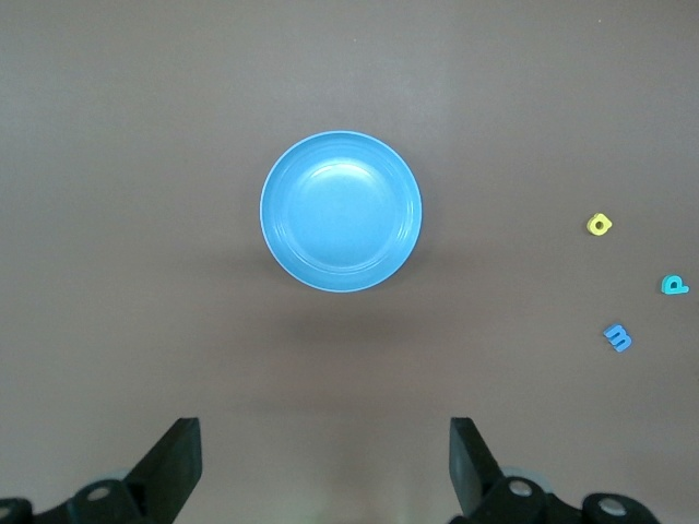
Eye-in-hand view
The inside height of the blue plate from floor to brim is 0.02 meters.
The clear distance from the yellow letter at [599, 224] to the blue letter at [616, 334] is 0.13 meters.
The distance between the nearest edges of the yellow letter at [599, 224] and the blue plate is 0.22 meters.
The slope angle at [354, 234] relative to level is 3 degrees.
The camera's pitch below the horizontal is 77 degrees.
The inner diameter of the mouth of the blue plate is 0.18 meters.
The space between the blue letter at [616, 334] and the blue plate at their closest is 0.30 meters.
